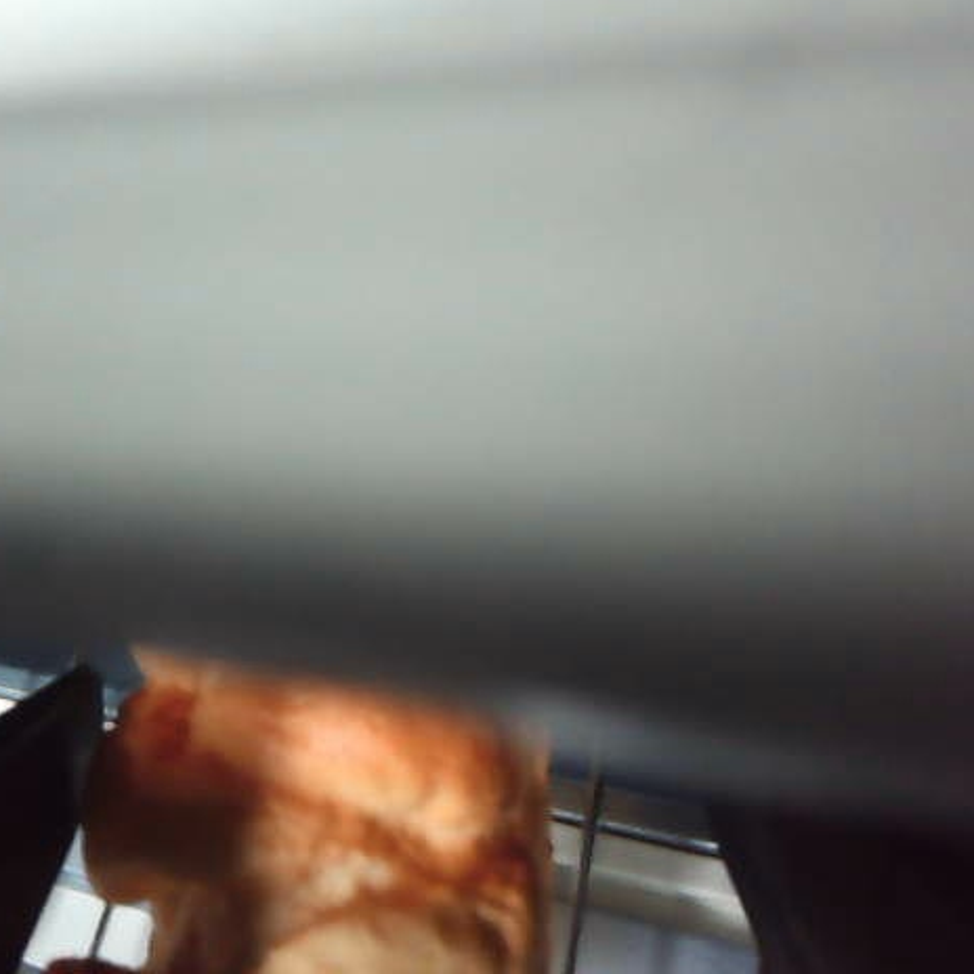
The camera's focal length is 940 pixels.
[request] Does the bread lie closer than 0.7 inches to the tips of the claw?
1. No 2. Yes
[reply] 1
